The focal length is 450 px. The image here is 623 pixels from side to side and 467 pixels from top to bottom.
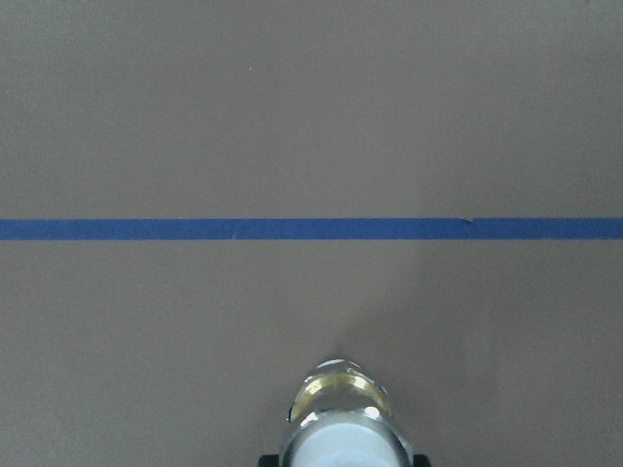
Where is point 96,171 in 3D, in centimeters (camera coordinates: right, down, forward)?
(-10.5, -3.1, 22.1)

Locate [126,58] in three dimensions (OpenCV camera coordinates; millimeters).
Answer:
(-90, -86, 219)

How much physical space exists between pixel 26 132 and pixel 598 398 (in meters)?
0.30

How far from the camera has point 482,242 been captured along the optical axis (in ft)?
0.70

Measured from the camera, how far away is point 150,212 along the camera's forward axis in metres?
0.22

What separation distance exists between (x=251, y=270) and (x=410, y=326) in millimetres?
81

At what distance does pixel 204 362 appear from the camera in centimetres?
22.0

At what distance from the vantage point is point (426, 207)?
0.707ft

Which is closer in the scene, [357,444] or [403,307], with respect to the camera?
[357,444]

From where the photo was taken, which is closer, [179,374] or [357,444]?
[357,444]

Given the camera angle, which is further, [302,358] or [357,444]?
[302,358]

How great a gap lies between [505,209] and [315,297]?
0.10m

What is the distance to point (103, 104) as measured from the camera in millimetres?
220

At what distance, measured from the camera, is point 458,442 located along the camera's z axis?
0.22m

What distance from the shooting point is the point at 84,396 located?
0.22 m

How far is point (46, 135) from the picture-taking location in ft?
0.73

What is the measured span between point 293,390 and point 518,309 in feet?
0.38

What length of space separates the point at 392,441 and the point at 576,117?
6.66 inches

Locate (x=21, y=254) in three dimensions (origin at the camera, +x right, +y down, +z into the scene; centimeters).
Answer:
(-14.3, 0.9, 22.3)

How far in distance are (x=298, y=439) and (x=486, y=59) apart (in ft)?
0.61

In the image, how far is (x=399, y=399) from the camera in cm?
21.8
